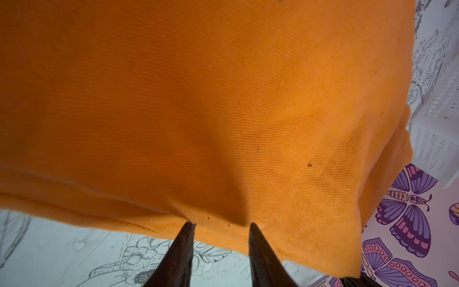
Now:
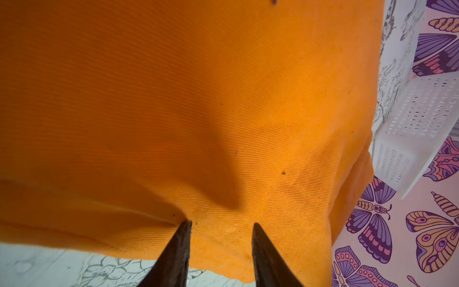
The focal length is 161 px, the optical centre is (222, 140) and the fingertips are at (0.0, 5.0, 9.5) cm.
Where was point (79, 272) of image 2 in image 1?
[120, 251]
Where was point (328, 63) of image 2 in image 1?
[347, 46]
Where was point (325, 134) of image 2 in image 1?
[350, 119]
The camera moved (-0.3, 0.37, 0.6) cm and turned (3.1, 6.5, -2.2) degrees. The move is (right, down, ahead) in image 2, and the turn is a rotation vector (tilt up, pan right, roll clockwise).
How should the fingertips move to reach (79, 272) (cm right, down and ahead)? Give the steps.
Same point in image 1: (120, 251)
Lens distortion: small
Corrected for the turn = (120, 251) rotated by (-3.1, -6.5, 2.2) degrees = (82, 270)
Shift in x = 82 − 79 = 3 px, too small to triangulate
Depth by eye ≈ 9.4 cm
Right of the camera ≈ -8.3 cm
Down from the camera ≈ 7.2 cm
Offset = (right, down, depth) − fingertips = (-8.3, 7.2, 9.4) − (0.0, 5.0, 9.5) = (-8.3, 2.2, -0.1) cm
Between the fingers? no
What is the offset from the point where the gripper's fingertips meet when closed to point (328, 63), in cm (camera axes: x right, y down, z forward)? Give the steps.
Same point in image 1: (347, 46)
Lens distortion: small
Corrected for the turn = (347, 46) rotated by (-3.1, -6.5, 2.2) degrees = (320, 68)
Shift in x = 320 − 328 = -8 px, too small to triangulate
Depth by eye ≈ 9.1 cm
Right of the camera ≈ 6.0 cm
Down from the camera ≈ -4.1 cm
Offset = (right, down, depth) − fingertips = (6.0, -4.1, 9.1) − (0.0, 5.0, 9.5) = (6.0, -9.1, -0.4) cm
Between the fingers? no
